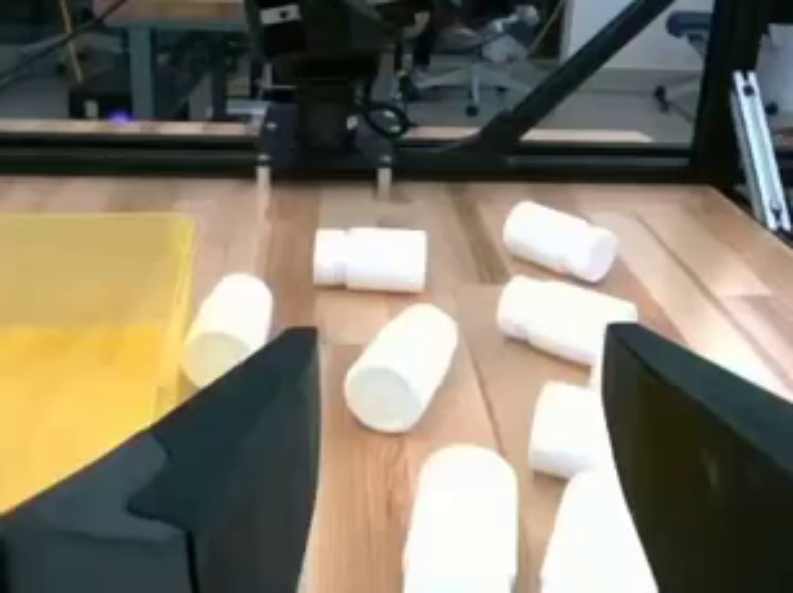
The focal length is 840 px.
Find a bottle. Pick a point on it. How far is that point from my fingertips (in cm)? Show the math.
Where the fingertips would meet: at (473, 364), depth ≈ 11.0 cm
Bottle: at (369, 260), depth ≈ 54.3 cm
Forward = object depth - fingertip depth = 54.3 - 11.0 = 43.3 cm
Right of the fingertips ≈ -2.7 cm
Down from the fingertips ≈ 0.8 cm
Distance = √(forward² + right² + down²) = √(43.3² + (-2.7)² + 0.8²) = 43.4 cm
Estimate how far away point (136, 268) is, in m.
0.48
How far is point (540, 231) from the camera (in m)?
0.57
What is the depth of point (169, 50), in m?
2.54
